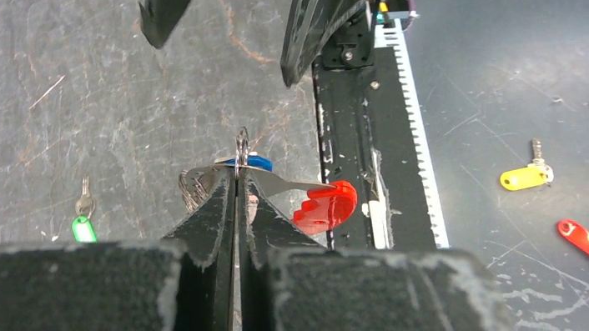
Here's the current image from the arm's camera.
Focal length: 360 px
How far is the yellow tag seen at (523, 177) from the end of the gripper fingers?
about 0.417m

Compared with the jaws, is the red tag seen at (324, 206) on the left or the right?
right

